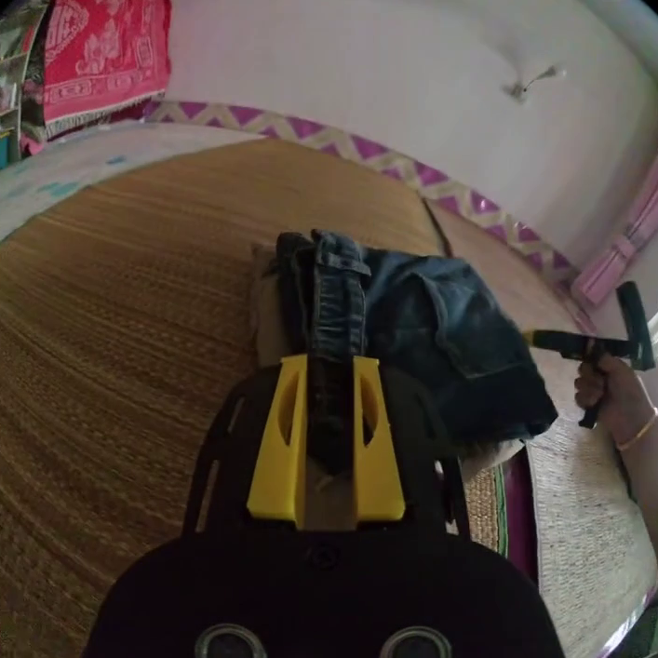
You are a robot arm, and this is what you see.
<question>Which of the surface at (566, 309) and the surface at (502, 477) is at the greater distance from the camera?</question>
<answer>the surface at (566, 309)</answer>
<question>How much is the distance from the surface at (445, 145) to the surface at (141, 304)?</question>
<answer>around 5.9 feet</answer>
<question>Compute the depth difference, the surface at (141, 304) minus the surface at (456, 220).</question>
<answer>around -3.5 feet</answer>
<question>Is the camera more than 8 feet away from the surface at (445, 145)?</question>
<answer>no</answer>
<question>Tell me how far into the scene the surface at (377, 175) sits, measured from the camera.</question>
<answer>around 4.6 feet</answer>
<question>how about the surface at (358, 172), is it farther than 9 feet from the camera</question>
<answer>no</answer>
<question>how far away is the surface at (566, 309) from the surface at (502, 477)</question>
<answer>around 4.9 feet</answer>
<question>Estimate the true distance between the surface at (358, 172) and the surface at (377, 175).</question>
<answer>around 0.6 feet</answer>
